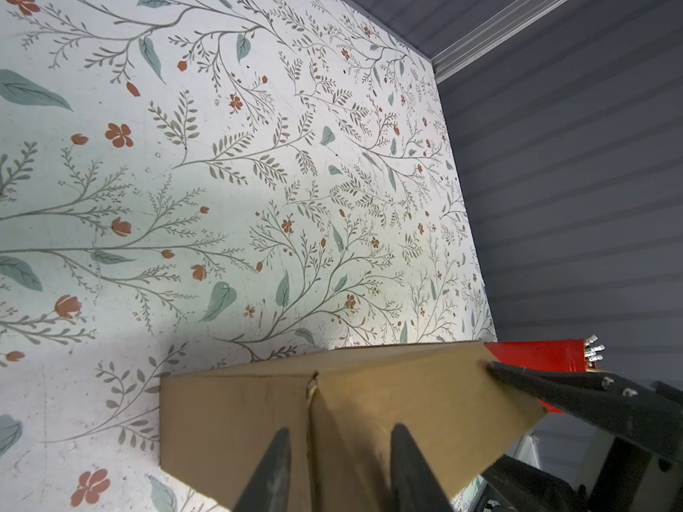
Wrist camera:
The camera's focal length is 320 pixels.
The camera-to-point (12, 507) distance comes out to 15 cm.
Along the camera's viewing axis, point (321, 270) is 33 cm out.
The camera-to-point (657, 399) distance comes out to 14 cm.
